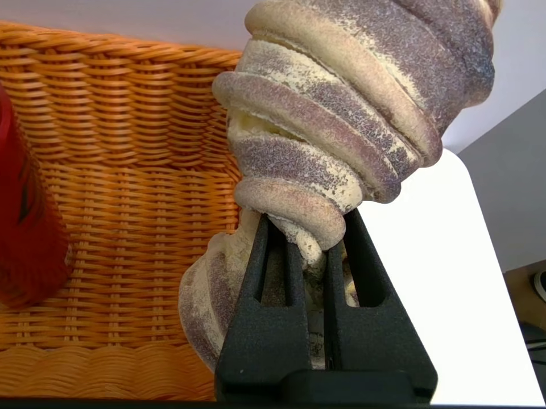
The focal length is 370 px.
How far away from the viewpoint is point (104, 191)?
0.25 metres

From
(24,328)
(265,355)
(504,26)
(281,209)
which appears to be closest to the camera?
(265,355)

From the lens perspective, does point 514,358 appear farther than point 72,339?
Yes

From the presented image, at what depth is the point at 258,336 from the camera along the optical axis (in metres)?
0.07

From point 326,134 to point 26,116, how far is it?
0.699 feet

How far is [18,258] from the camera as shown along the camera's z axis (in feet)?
0.49

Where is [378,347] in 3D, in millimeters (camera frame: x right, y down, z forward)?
(21, 28, 72)

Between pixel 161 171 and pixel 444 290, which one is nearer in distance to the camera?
pixel 161 171

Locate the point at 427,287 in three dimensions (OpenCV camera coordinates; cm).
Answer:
(12.4, 6.7, 29.4)

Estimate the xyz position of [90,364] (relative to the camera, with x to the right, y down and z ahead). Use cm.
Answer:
(-9.3, 8.2, 18.7)

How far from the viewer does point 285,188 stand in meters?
0.10

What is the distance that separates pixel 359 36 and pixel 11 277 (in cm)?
16.9

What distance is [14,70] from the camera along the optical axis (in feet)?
0.65

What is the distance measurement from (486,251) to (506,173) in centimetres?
28.8

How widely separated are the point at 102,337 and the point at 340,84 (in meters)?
0.20

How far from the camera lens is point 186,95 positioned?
0.746 feet

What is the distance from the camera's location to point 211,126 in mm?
246

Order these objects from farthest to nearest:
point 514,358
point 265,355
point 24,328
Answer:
point 514,358 > point 24,328 > point 265,355

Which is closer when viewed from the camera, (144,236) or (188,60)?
(188,60)

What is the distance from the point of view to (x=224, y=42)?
0.22 m

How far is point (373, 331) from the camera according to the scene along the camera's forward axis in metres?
0.07

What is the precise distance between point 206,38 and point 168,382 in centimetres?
19.0

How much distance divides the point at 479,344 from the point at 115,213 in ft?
0.94
